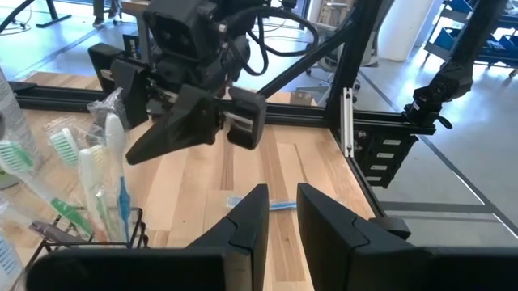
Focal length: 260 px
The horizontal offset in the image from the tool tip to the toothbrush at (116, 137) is 0.120 metres to the left.
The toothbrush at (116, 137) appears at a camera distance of 0.198 metres.
